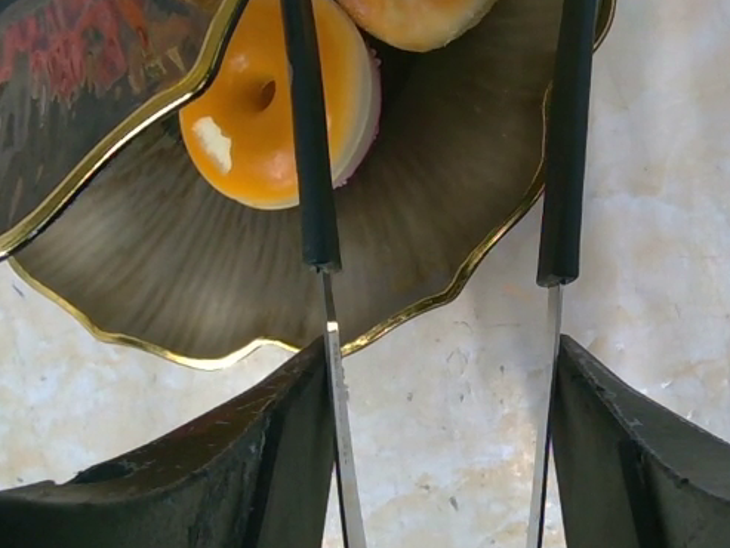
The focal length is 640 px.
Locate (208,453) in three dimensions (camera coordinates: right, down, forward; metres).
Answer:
(-0.019, 0.023, 0.085)

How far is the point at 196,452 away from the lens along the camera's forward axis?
0.283 ft

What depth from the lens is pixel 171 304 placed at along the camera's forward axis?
0.231 meters

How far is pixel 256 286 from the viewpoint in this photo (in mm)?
221

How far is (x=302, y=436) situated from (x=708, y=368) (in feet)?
0.473

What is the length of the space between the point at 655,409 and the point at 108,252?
0.203m

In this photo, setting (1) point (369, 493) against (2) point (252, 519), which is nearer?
(2) point (252, 519)

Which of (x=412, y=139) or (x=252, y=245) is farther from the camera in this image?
(x=252, y=245)

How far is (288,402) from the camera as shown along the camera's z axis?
0.104 metres

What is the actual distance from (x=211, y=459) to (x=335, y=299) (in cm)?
12.6

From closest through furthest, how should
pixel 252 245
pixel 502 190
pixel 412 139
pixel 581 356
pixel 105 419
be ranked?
pixel 581 356 → pixel 502 190 → pixel 412 139 → pixel 252 245 → pixel 105 419

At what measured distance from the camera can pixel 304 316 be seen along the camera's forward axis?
209 mm

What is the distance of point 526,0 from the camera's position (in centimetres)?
17.6

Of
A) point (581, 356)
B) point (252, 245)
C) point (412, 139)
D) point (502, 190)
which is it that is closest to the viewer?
point (581, 356)

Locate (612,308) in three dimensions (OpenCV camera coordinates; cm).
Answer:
(8.1, 1.2, 20.2)

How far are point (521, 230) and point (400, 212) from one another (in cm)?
4.4

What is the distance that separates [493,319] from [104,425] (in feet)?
0.574

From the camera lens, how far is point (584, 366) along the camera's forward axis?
4.59 inches

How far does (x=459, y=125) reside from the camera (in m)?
0.187

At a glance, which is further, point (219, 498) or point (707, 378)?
point (707, 378)

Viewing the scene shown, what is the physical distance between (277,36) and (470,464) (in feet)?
0.508

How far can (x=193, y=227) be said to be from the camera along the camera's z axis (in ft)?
0.785

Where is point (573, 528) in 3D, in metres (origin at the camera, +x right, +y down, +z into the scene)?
(0.038, 0.047, 0.114)
